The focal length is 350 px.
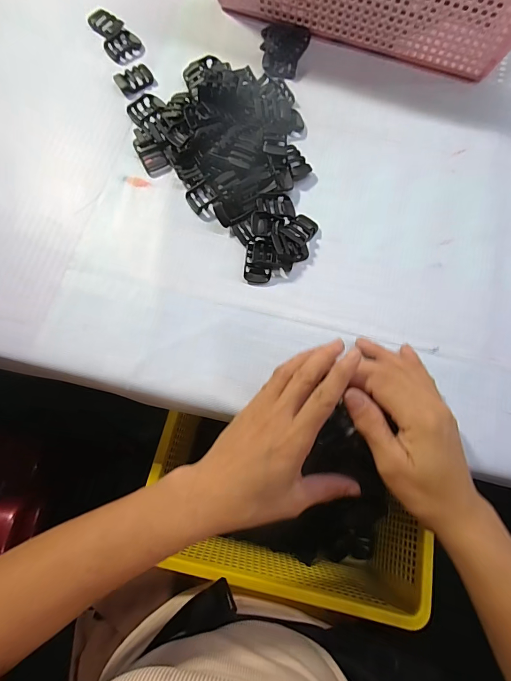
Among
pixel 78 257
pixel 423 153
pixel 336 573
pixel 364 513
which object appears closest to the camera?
pixel 78 257

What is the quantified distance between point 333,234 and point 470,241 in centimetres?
13.1

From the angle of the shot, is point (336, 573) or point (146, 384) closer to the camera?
point (146, 384)

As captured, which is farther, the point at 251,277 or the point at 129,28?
the point at 129,28

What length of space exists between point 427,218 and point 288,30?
0.277 m

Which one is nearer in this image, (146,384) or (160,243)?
(146,384)

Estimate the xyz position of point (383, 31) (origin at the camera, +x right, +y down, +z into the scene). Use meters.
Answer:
(0.138, -0.331, 0.373)

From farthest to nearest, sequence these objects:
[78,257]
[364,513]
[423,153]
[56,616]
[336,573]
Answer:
[364,513]
[336,573]
[423,153]
[78,257]
[56,616]

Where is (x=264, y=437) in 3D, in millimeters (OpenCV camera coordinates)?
(6, 67, 240)

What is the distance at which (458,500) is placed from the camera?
0.738 feet

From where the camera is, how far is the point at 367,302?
32.1 centimetres

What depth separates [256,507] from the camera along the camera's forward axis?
0.233 metres

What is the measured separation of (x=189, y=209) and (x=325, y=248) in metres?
0.137

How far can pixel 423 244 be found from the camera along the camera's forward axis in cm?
33.3

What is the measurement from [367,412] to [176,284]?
7.90 inches

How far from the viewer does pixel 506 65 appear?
1.281 ft

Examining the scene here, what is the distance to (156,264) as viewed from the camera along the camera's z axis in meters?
0.329

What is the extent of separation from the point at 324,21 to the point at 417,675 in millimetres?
654

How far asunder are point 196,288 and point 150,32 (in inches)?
12.94

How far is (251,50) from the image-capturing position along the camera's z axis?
0.389 meters

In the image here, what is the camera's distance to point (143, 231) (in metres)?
0.336

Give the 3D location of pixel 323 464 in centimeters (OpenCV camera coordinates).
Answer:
(8.8, 16.1, 45.0)

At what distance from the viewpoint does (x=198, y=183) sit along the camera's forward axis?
344 millimetres
